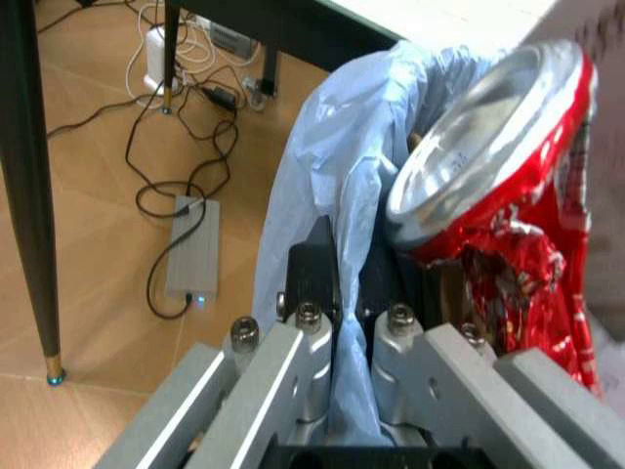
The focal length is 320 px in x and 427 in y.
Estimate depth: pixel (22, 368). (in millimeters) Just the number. 686
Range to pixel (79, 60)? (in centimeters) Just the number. 114.3
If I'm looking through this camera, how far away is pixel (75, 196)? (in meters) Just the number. 0.905
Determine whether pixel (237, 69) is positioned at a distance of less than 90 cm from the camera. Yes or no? No
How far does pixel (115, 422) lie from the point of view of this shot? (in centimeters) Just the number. 69.2
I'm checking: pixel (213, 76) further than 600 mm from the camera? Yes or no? Yes
